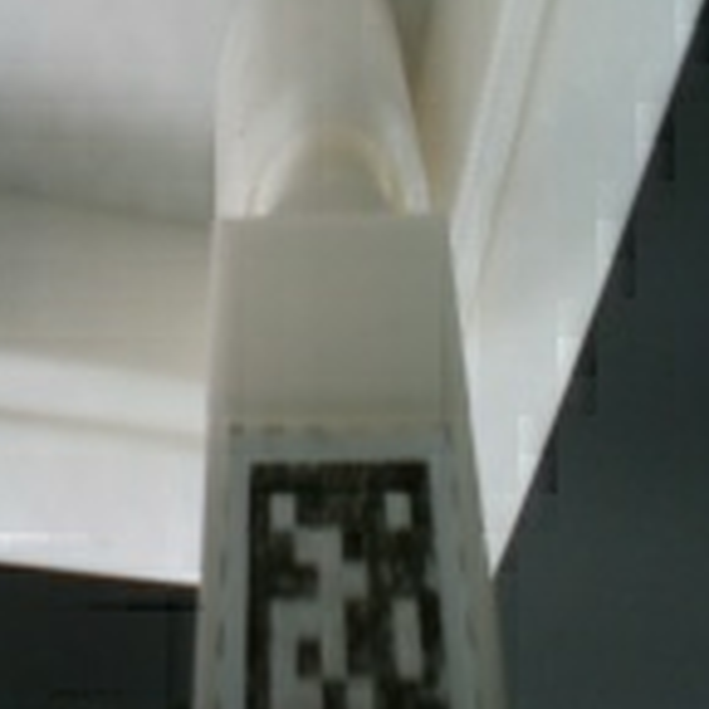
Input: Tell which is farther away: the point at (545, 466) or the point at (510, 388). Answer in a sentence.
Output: Of the point at (545, 466) and the point at (510, 388), the more distant from the viewpoint is the point at (545, 466).
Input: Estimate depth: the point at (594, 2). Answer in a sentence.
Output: The estimated depth of the point at (594, 2) from the camera is 10.9 cm.
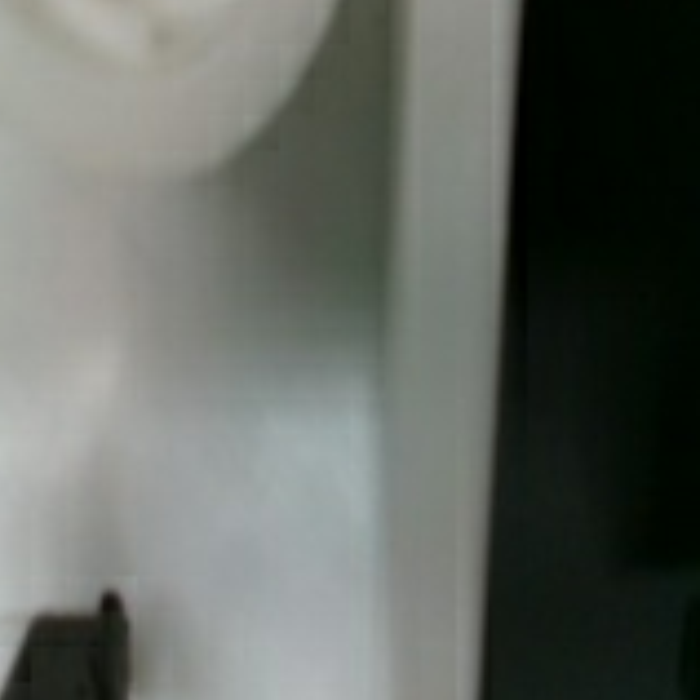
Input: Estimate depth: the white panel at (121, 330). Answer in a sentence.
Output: The estimated depth of the white panel at (121, 330) from the camera is 7.8 cm.
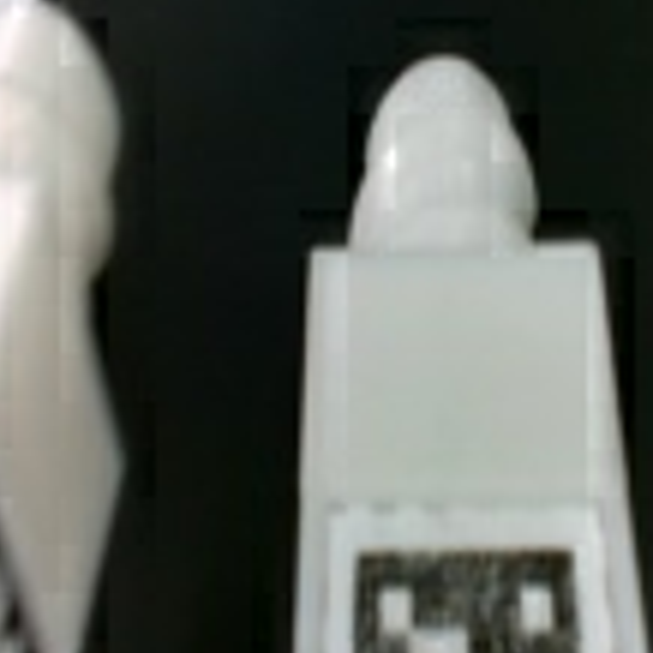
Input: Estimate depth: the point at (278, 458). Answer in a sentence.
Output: The estimated depth of the point at (278, 458) from the camera is 12.7 cm.
